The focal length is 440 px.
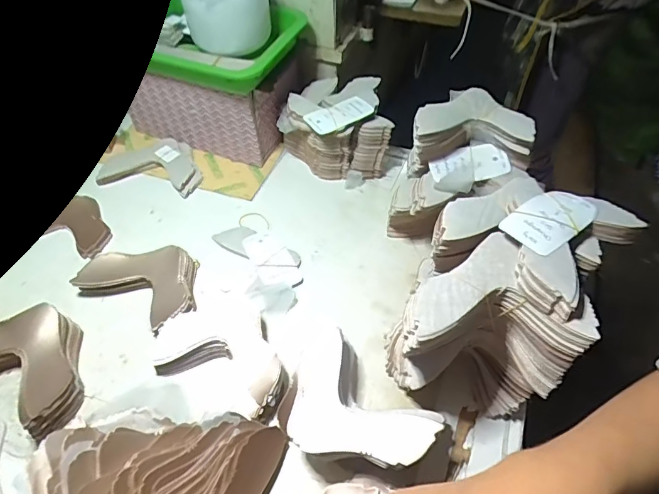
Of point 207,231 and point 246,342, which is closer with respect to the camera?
point 246,342

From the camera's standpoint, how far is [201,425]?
1.419 feet

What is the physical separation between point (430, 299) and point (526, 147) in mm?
263

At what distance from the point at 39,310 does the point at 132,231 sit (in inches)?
7.40

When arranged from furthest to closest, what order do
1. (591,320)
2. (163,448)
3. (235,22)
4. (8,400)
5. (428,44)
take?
1. (428,44)
2. (235,22)
3. (8,400)
4. (163,448)
5. (591,320)

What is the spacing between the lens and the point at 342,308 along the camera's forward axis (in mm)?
580

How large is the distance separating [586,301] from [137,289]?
1.681 ft

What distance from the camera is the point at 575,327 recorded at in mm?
361

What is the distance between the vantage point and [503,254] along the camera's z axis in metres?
0.401

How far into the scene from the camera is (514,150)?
1.778ft

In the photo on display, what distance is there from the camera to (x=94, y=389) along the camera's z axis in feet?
1.673

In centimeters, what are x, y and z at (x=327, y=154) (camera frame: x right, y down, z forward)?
(-0.2, -14.3, 68.3)

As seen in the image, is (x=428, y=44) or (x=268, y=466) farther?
(x=428, y=44)

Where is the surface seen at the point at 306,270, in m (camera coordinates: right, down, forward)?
(-0.031, 0.032, 0.608)

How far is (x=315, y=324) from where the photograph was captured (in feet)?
1.852

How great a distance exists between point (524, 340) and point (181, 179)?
548 mm

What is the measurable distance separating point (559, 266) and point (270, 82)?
18.35 inches

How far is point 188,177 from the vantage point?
70.8 centimetres

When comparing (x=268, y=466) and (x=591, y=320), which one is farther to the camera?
(x=268, y=466)

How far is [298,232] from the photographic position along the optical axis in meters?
0.647

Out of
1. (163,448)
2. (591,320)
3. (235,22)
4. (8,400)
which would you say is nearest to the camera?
(591,320)

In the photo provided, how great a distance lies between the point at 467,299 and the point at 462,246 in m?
0.063

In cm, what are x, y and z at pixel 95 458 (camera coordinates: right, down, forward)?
(-20.6, 18.6, 38.9)
